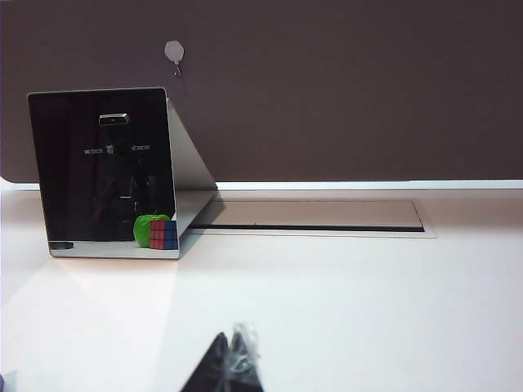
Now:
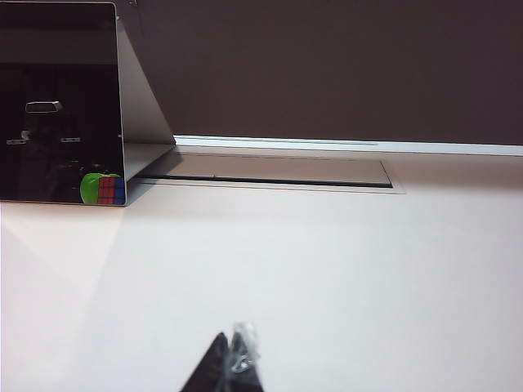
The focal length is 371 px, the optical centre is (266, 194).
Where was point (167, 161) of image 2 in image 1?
[212, 208]
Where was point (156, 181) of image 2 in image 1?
[204, 231]
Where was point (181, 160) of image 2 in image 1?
[224, 207]
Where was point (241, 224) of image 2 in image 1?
[282, 276]
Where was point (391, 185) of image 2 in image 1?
[423, 229]
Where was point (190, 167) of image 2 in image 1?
[232, 215]
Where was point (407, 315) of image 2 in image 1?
[437, 371]
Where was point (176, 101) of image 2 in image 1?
[218, 153]
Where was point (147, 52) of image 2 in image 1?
[191, 113]
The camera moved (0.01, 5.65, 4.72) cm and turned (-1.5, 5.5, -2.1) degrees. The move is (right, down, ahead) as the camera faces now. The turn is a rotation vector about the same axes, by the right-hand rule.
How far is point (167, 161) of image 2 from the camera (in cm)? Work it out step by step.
In image 1: (212, 208)
Lens distortion: small
Without the rotation = (212, 208) rotated by (1.5, -5.5, 2.1) degrees = (175, 196)
Shift in y = 196 - 161 = 35 px
Pixels from centre = 196 - 194 = 2 px
Depth = (focal length * move down - pixels from centre * move ahead) / shift = (371 * 5.65 - 2 * 4.72) / 35 = (2096.15 - 9.44) / 35 = 2086.71 / 35 = 59.6 cm
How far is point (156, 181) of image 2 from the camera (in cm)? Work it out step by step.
In image 1: (204, 231)
Lens distortion: small
Without the rotation = (204, 231) rotated by (1.5, -5.5, 2.1) degrees = (166, 219)
Shift in y = 219 - 181 = 38 px
Pixels from centre = 219 - 194 = 25 px
Depth = (focal length * move down - pixels from centre * move ahead) / shift = (371 * 5.65 - 25 * 4.72) / 38 = (2096.15 - 118) / 38 = 1978.15 / 38 = 52.1 cm
